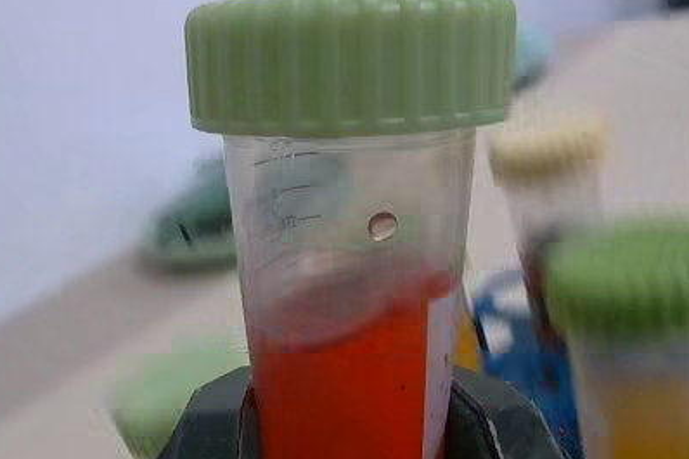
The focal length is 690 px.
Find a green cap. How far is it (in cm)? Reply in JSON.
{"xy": [379, 61], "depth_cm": 6.0}
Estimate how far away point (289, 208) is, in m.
0.070
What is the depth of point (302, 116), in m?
0.064
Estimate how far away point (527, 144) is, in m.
0.204
